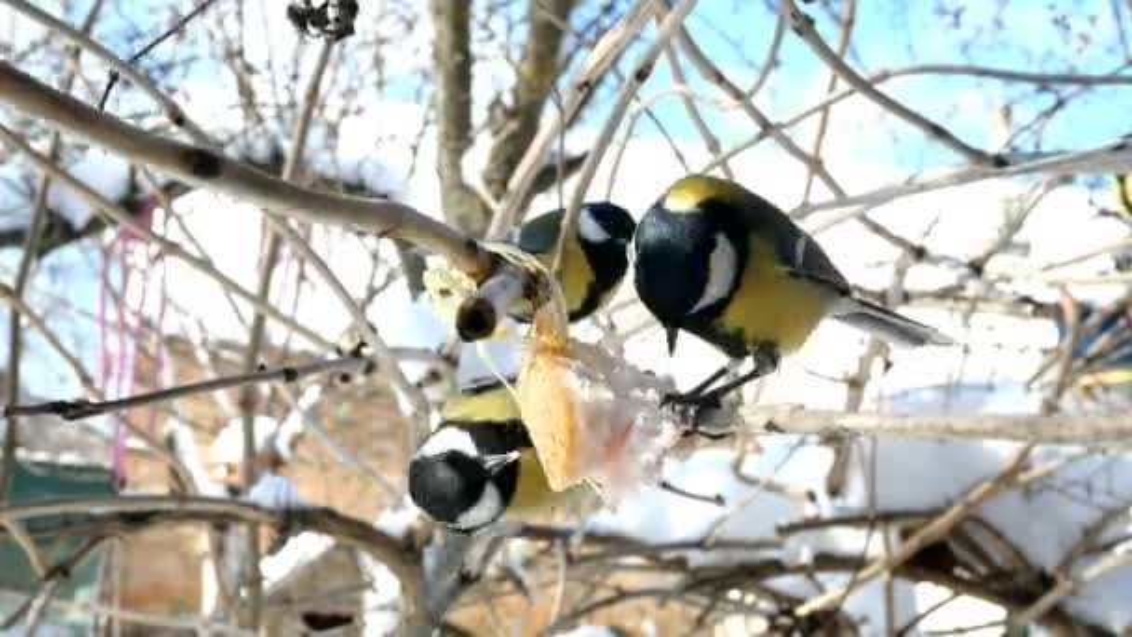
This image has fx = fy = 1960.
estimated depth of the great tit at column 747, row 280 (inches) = 24.6
